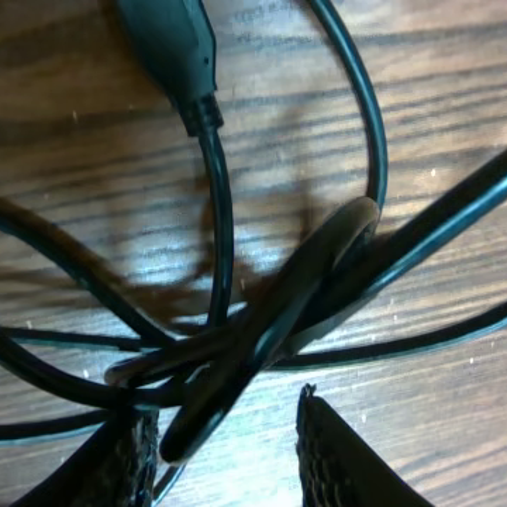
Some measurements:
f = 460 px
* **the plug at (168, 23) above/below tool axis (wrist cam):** up: 7.4 cm
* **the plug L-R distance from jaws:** left: 1.2 cm
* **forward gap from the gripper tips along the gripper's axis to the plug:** 2.9 cm
